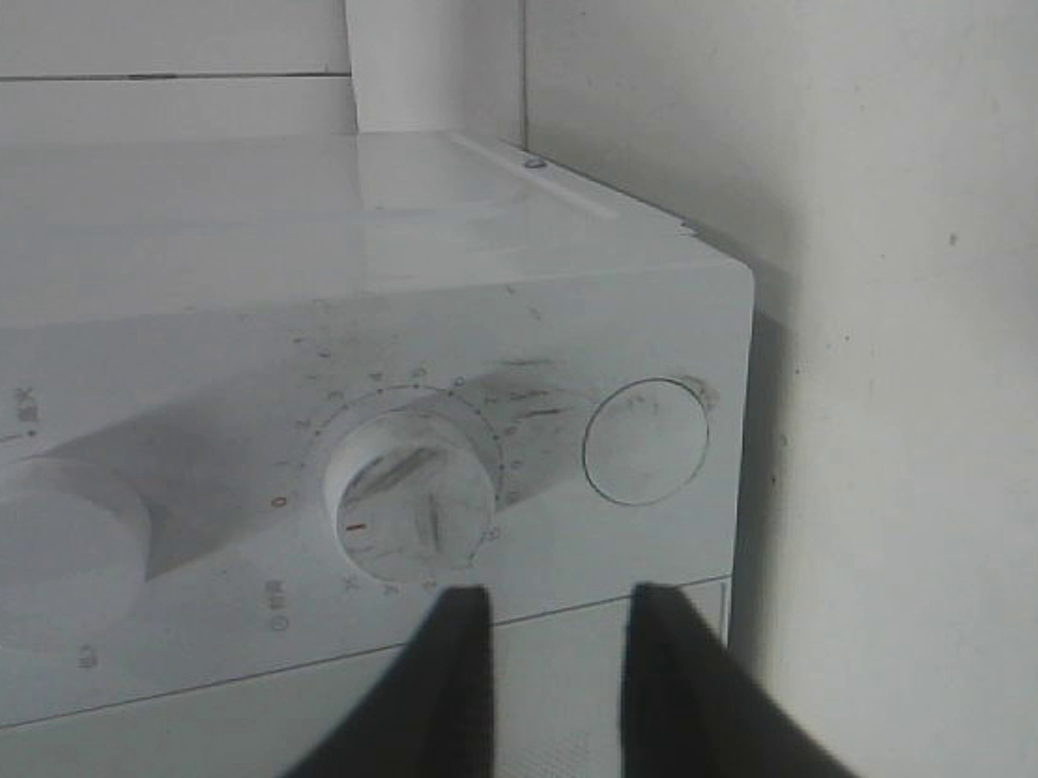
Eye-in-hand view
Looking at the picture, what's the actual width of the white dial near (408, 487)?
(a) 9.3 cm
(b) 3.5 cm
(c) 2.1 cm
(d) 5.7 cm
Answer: b
